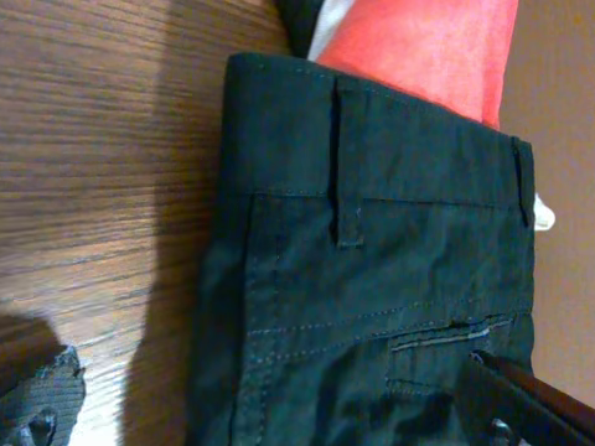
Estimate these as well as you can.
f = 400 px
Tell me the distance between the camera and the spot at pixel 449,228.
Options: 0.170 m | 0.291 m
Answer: 0.170 m
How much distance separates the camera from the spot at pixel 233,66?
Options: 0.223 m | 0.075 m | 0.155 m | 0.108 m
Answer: 0.108 m
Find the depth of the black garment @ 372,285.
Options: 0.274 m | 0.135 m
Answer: 0.135 m
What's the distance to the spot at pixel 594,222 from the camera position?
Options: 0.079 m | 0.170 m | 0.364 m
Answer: 0.364 m
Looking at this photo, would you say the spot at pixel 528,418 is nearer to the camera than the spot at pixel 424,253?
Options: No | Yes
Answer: Yes
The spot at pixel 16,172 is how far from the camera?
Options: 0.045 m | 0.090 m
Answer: 0.090 m
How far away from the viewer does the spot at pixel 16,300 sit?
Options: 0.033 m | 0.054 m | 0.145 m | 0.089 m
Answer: 0.089 m
